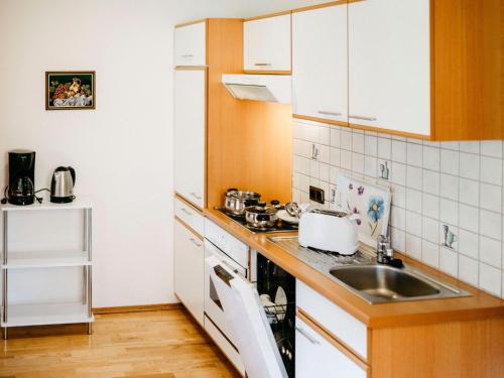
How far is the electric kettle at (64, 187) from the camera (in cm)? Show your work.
Edge pixels: (62, 166), (62, 203)
True size ≈ 24.7 cm
Apparent size = 203 - 166 = 37 px
Focal length ≈ 760 px
Distance from the camera = focal length * true size / apparent size = 760 * 24.7 / 37 = 507.4 cm
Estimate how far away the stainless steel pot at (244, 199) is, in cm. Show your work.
Edge pixels: (224, 199), (260, 199)
True size ≈ 21.4 cm
Apparent size = 260 - 224 = 36 px
Distance from the camera = focal length * true size / apparent size = 760 * 21.4 / 36 = 451.8 cm
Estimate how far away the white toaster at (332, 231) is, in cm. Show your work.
Edge pixels: (297, 231), (358, 231)
True size ≈ 27.1 cm
Apparent size = 358 - 297 = 61 px
Distance from the camera = focal length * true size / apparent size = 760 * 27.1 / 61 = 337.6 cm
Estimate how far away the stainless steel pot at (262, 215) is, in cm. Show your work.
Edge pixels: (244, 216), (276, 216)
True size ≈ 17.2 cm
Apparent size = 276 - 244 = 32 px
Distance from the camera = focal length * true size / apparent size = 760 * 17.2 / 32 = 408.5 cm
